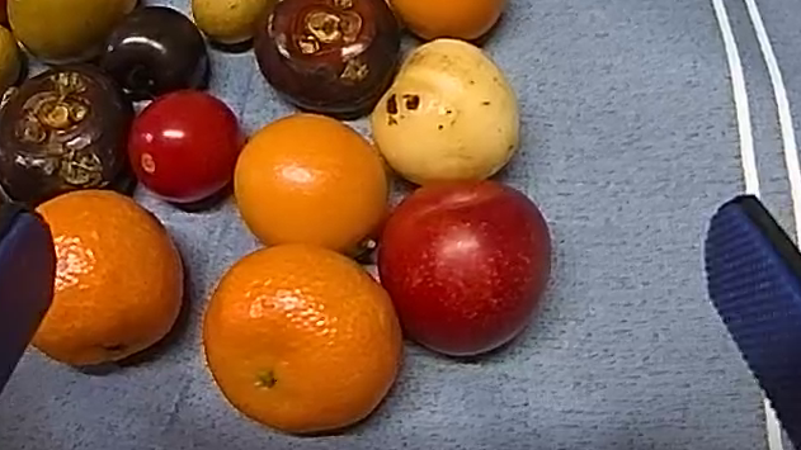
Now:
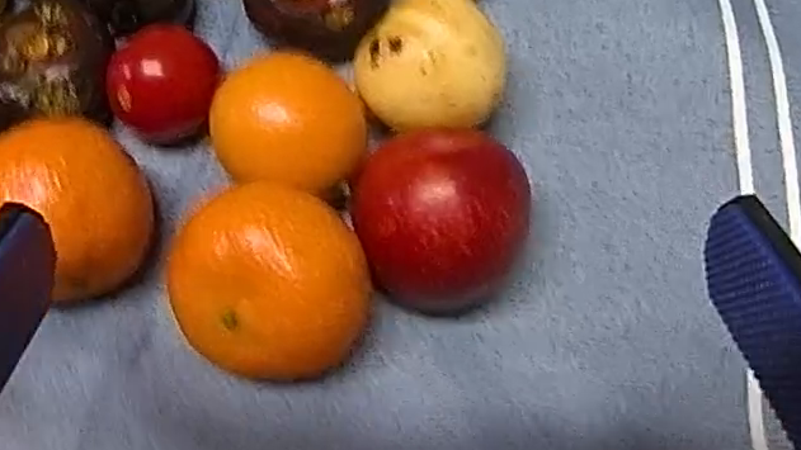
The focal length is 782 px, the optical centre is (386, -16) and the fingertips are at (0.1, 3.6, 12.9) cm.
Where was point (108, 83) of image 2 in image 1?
[130, 149]
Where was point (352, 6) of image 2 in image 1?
[365, 61]
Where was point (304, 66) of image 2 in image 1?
[321, 123]
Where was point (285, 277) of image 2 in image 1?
[317, 333]
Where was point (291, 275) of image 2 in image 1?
[323, 331]
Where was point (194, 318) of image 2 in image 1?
[232, 378]
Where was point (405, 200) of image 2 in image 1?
[430, 255]
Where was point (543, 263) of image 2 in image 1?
[563, 301]
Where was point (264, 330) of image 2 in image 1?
[300, 386]
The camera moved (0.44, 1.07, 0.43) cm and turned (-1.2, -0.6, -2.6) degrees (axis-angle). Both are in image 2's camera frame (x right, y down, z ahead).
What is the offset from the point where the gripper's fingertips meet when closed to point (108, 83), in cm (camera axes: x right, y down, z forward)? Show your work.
In image 1: (130, 149)
Lens distortion: too large to triangulate
Depth by eye ~ 19.5 cm
Right of the camera ~ -7.3 cm
Down from the camera ~ 2.6 cm
Offset = (right, down, depth) - fingertips = (-7.3, 2.6, 19.5) - (0.1, 3.6, 12.9) = (-7.4, -1.0, 6.6) cm
Between the fingers? no
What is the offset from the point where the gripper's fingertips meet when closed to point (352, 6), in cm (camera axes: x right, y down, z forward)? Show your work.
In image 1: (365, 61)
Lens distortion: small
Corrected for the turn = (365, 61) rotated by (1.2, 0.6, 2.6) degrees = (370, 44)
Shift in y = 44 - 6 = 38 px
Pixels from centre = 44 - (-16) = 60 px
Depth = (focal length * move down - pixels from centre * move ahead) / shift = (782 * 1.07 - 60 * 0.43) / 38 = (836.74 - 25.8) / 38 = 810.94 / 38 = 21.3 cm
Right of the camera = (x - centre x) * depth / focal length = (352 - 386) * 21.3 / 782 = -0.9 cm
Down from the camera = (y - centre y) * depth / focal length = (6 - (-16)) * 21.3 / 782 = 0.6 cm
Offset = (right, down, depth) - fingertips = (-0.9, 0.6, 21.3) - (0.1, 3.6, 12.9) = (-1.0, -3.0, 8.4) cm
Between the fingers? no
